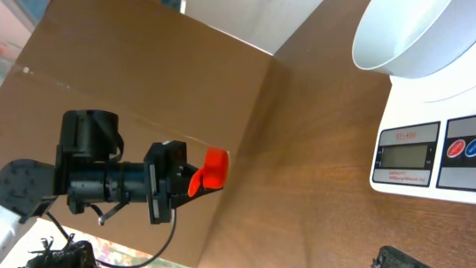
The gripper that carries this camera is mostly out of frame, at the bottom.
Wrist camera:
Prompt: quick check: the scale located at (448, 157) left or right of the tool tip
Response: right

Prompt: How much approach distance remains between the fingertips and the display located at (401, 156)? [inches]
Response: 6.7

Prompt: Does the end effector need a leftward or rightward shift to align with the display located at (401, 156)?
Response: right

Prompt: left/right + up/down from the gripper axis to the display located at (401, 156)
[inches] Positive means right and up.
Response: [6.0, -1.7]

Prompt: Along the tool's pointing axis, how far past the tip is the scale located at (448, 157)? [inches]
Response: 5.1

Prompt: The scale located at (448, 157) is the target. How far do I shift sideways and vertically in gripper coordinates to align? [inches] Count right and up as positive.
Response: [6.4, -1.0]

